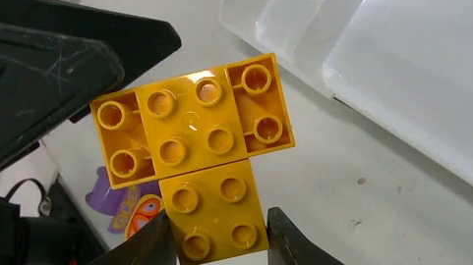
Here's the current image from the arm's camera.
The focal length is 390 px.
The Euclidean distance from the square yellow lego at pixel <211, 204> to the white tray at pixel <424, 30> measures 19 centimetres.
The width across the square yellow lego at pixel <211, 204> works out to 3 centimetres.
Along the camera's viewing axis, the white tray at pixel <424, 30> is 23 centimetres out.
